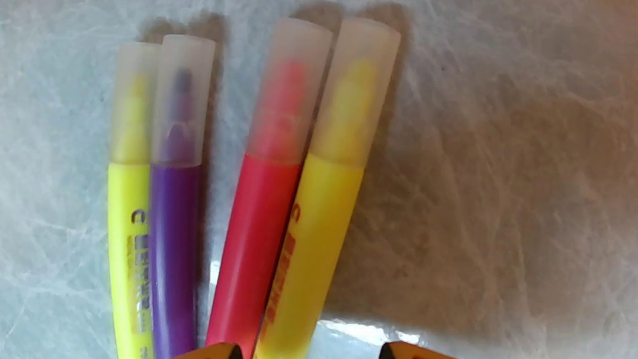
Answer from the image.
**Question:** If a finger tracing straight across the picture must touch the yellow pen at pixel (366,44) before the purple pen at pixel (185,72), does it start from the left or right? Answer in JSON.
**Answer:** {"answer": "right"}

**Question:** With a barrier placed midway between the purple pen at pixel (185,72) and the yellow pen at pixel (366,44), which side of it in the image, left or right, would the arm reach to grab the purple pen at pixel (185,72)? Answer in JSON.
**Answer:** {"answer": "left"}

